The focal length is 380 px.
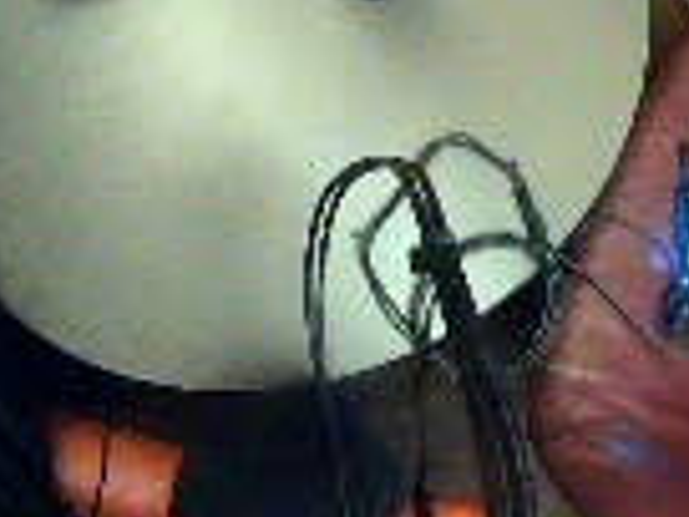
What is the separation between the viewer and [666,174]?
34.5cm

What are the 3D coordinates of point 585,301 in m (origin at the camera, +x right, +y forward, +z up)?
(0.254, 0.360, -0.054)

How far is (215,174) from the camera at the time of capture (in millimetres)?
306

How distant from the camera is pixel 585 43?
326 mm

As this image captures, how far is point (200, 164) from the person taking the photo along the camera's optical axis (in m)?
0.30

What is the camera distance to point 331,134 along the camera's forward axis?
312 millimetres

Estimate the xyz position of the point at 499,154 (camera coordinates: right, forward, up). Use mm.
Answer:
(141, 335, 100)

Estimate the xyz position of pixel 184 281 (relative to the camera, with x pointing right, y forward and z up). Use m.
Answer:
(-0.126, 0.312, -0.019)

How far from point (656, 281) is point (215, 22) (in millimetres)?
534

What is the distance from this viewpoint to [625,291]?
358 mm

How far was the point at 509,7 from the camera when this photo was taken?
314 millimetres

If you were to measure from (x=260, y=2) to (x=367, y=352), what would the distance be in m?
0.31

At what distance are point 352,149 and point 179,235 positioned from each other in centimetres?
15.2

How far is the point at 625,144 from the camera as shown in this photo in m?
0.36

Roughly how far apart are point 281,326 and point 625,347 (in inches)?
14.13

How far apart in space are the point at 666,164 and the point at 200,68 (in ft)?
1.68

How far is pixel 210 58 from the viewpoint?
0.963ft

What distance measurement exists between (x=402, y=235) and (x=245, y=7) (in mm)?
236
